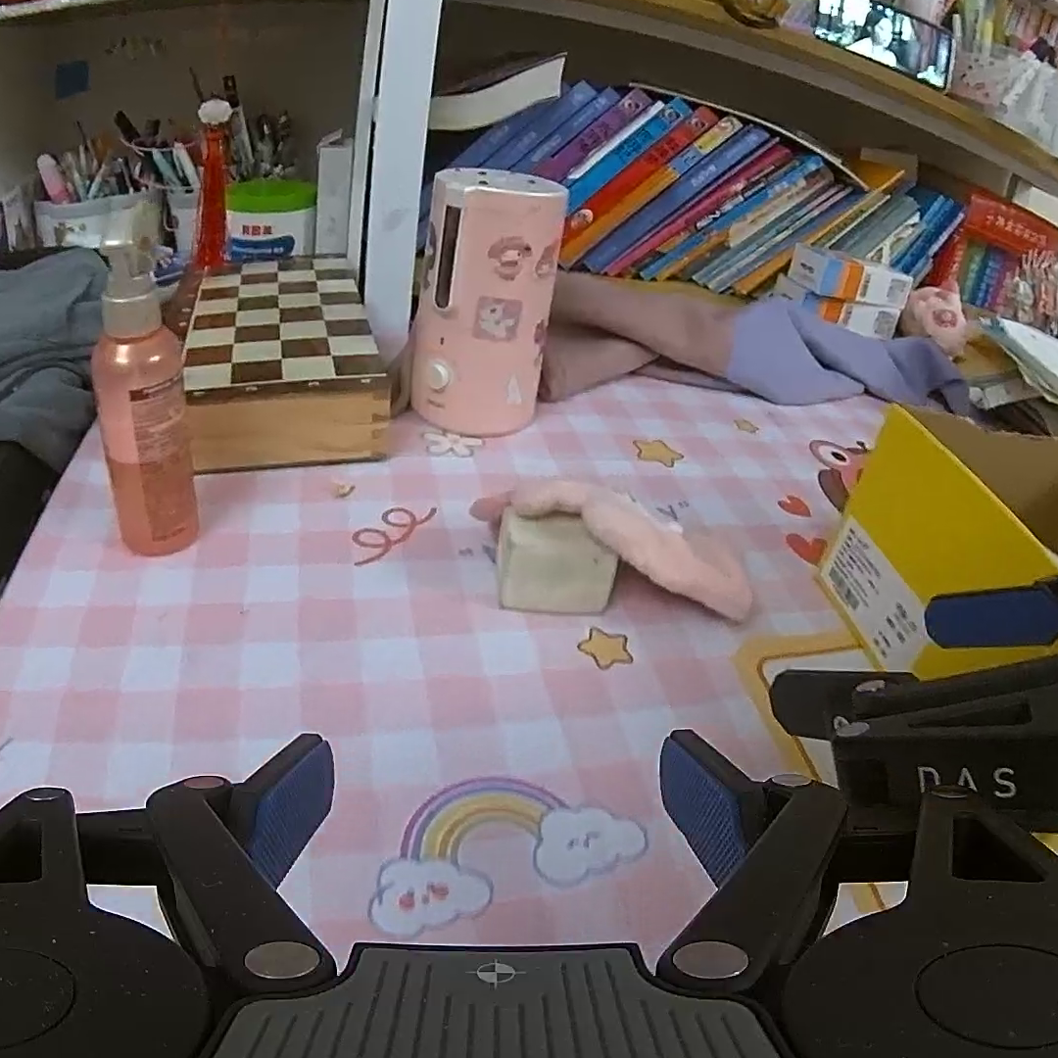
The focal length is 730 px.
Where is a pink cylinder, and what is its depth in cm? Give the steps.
Location: (488, 306)
Edges: (419, 294), (550, 313)
Apparent size = sqrt((550 - 419)^2 + (313 - 294)^2) = 132 px
Actual size ≈ 8.3 cm
Distance from the camera = focal length * actual size / apparent size = 730 * 8.3 / 132 = 45.9 cm
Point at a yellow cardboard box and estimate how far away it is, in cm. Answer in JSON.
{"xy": [978, 521], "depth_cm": 28.4}
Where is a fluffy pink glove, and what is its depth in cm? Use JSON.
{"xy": [645, 546], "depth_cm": 33.5}
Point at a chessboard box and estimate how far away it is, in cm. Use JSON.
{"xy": [282, 355], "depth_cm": 43.2}
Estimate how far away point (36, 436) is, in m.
0.380
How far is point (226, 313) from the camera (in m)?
0.481
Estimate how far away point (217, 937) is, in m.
0.062
